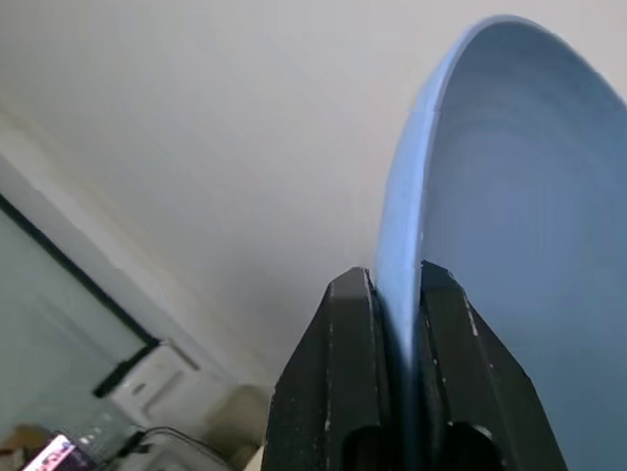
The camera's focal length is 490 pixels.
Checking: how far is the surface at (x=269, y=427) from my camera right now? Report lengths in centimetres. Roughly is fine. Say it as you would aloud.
six centimetres
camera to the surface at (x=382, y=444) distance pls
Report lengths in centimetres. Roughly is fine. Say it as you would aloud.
six centimetres
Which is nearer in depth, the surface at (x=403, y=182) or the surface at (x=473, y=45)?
the surface at (x=403, y=182)
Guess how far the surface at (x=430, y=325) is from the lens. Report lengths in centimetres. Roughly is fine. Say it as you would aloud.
seven centimetres
